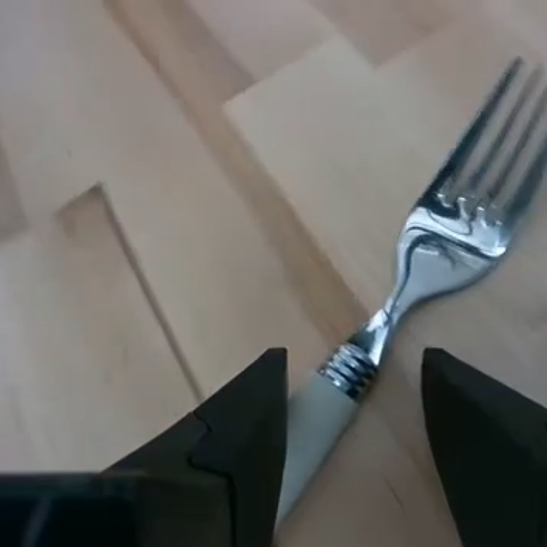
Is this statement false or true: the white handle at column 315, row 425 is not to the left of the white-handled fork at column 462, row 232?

false

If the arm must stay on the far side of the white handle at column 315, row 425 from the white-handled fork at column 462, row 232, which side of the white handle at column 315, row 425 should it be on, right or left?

left

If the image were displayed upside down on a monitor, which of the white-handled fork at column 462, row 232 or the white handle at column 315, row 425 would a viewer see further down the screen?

the white-handled fork

